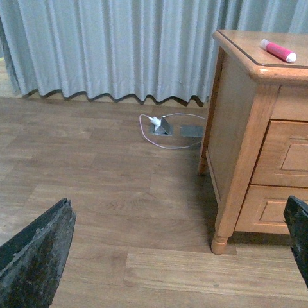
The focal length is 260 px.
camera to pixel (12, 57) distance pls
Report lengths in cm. 142.7 centimeters
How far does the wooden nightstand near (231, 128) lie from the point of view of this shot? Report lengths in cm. 57.4 centimeters
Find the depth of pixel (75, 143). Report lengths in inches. 45.3 inches
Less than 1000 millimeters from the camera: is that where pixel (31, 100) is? no
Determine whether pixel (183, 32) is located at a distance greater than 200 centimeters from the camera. no
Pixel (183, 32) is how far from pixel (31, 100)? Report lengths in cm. 96.8 centimeters
